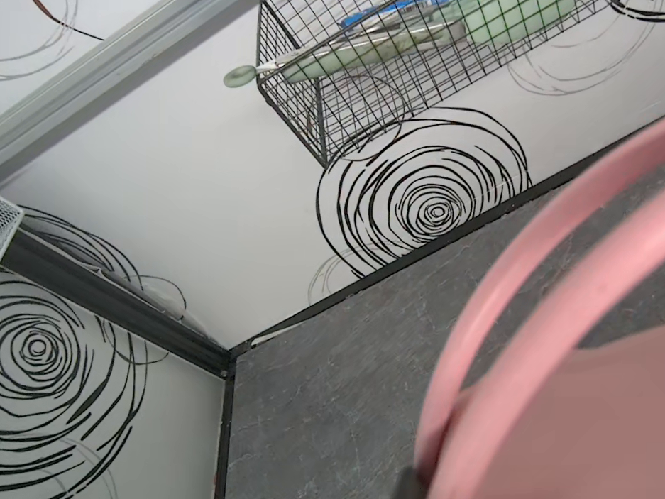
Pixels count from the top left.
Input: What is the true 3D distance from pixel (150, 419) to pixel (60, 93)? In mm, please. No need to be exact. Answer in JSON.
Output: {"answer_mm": 422}
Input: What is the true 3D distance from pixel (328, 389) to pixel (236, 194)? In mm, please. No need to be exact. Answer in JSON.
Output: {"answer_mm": 273}
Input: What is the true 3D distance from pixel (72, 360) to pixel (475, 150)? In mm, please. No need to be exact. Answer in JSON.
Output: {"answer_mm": 573}
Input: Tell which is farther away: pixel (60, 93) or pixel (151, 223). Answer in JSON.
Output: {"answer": "pixel (151, 223)"}
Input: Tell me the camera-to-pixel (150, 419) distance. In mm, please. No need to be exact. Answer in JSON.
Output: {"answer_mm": 737}
